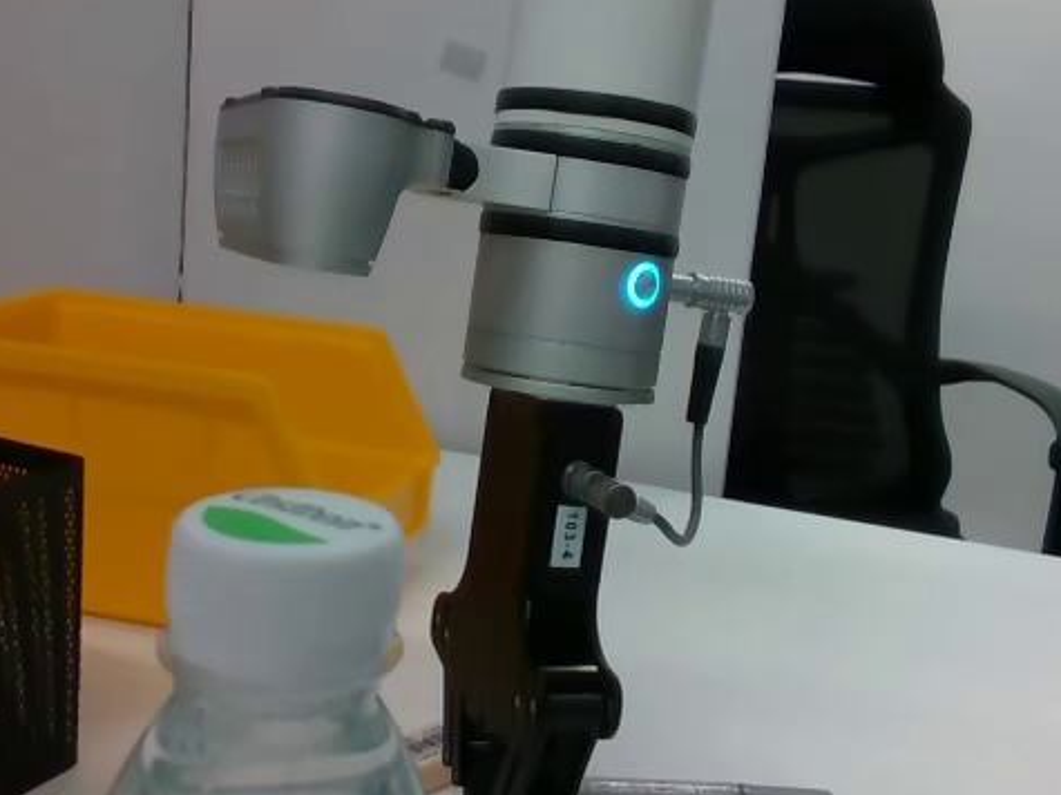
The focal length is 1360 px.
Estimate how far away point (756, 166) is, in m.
0.87
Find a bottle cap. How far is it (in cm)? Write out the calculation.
Position in the image: (284, 579)
Opposite edges: (169, 572), (399, 604)
Size in the image = √((399 − 169)² + (604 − 572)²) = 232 px
True size ≈ 3.2 cm
Distance from the camera = focal length × true size ÷ size in the image = 1360 × 3.2 ÷ 232 = 18.8 cm
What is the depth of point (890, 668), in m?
0.61
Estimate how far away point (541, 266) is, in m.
0.35
